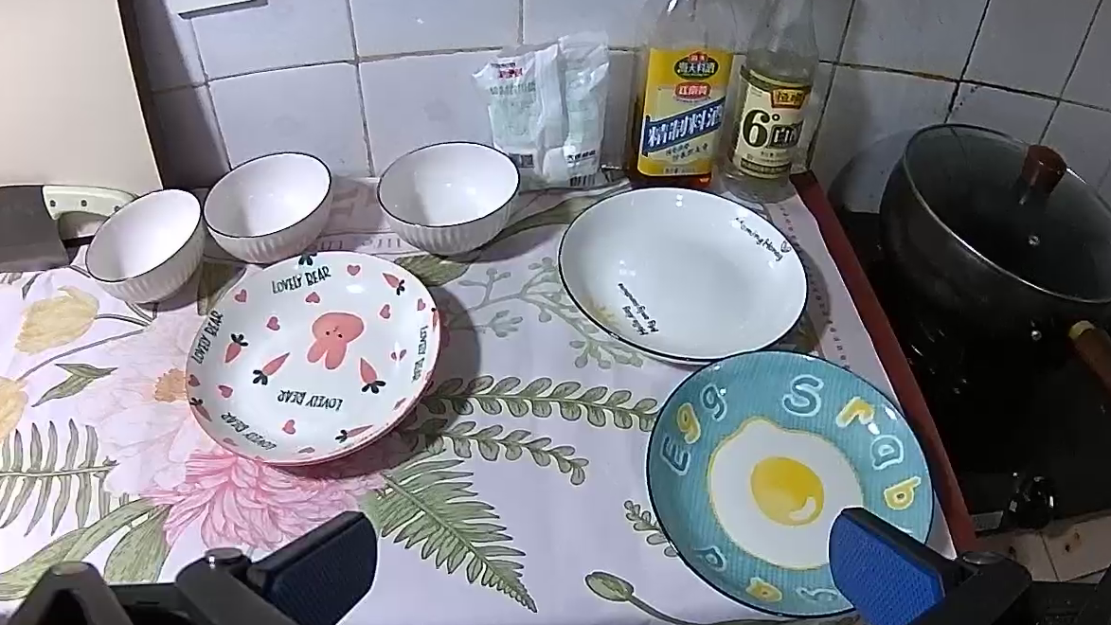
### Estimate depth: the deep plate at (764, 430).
48.7 cm.

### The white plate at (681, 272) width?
19.9 cm.

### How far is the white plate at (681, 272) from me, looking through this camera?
59.4 cm.

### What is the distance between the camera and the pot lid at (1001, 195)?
54.9 cm.

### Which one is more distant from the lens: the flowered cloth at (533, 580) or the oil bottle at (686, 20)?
The oil bottle.

